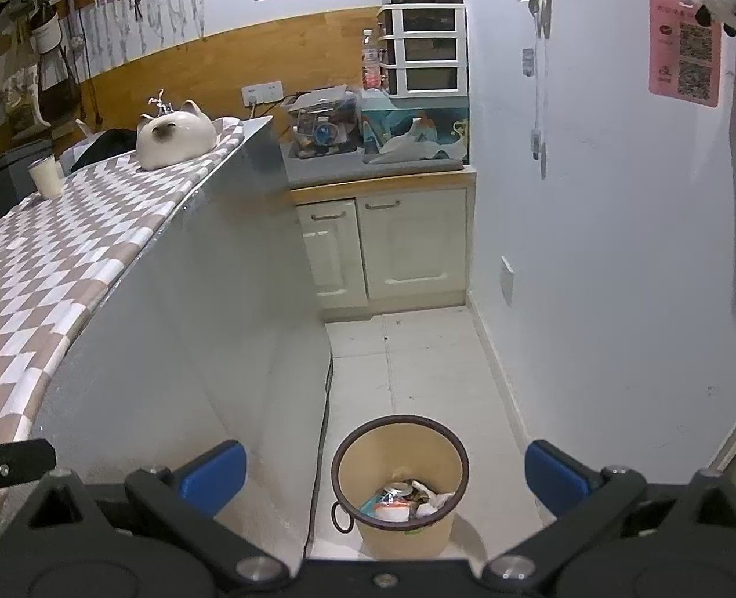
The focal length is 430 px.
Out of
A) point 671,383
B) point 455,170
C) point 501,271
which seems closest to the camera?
point 671,383

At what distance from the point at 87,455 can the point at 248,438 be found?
383 millimetres

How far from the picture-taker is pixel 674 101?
0.338 metres

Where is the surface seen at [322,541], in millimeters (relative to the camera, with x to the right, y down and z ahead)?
(-111, 551, 872)

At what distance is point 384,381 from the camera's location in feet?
4.268

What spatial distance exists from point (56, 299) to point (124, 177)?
0.540m

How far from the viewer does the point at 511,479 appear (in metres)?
0.954

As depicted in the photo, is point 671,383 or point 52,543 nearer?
point 52,543

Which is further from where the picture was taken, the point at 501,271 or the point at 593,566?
the point at 501,271

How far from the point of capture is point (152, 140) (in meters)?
0.766

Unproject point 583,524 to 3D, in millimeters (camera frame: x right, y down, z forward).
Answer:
(38, 39, 62)

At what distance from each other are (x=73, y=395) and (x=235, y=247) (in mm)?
469

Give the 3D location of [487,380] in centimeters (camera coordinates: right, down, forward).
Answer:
(36.0, 24.4, 125.0)

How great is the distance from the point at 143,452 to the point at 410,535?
50.6 cm

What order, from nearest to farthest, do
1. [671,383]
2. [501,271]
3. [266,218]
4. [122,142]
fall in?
[671,383]
[266,218]
[501,271]
[122,142]

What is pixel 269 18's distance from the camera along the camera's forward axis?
1483mm

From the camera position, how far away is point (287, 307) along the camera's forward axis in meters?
0.988

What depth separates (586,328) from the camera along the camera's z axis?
645 millimetres

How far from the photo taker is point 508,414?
1.113 m

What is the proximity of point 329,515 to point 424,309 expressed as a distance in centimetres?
86.1

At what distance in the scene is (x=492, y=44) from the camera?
892 millimetres

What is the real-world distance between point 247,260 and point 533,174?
584 millimetres

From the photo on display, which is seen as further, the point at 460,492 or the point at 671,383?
the point at 460,492
